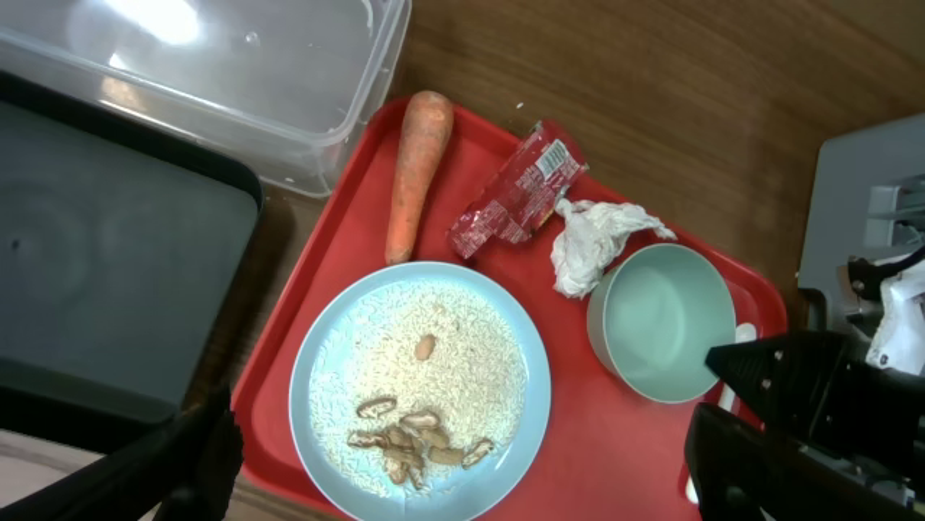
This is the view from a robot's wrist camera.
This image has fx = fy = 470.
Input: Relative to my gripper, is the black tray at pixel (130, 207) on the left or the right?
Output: left
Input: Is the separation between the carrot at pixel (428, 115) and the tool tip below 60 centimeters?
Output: yes
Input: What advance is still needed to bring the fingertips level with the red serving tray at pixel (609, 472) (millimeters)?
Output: 193 millimeters
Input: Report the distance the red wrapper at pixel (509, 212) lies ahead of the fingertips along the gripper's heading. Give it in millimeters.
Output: 263 millimeters
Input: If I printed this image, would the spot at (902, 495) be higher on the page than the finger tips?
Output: no
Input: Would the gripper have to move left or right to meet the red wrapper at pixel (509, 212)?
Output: right
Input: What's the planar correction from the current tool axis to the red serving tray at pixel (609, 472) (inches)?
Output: right by 4.6 inches / down by 9.7 inches
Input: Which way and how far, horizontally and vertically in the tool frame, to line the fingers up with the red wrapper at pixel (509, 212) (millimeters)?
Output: right by 35 millimeters / down by 49 millimeters
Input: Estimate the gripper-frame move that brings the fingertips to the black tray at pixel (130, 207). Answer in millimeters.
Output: left by 221 millimeters / down by 31 millimeters / forward by 222 millimeters
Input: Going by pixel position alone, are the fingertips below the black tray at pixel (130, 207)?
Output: yes
